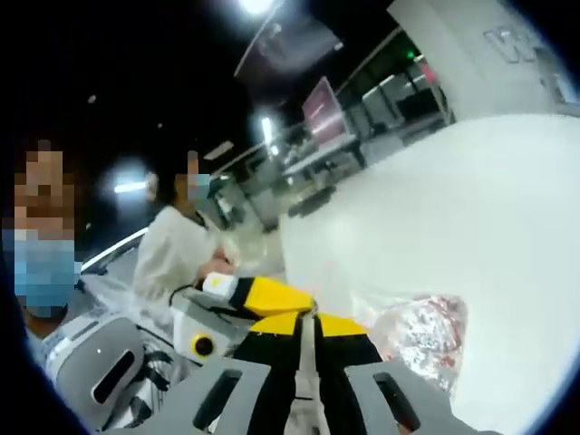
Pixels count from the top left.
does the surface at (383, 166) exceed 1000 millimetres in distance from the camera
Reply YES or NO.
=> NO.
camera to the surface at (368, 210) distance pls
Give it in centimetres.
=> That's 36.5 centimetres.
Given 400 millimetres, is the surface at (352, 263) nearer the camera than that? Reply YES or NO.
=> YES.
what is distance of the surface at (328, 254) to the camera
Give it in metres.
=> About 0.300 metres from the camera.
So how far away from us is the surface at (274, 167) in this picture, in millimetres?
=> The surface at (274, 167) sits about 4207 millimetres away.
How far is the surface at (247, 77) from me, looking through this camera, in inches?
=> Looks like 28.1 inches.
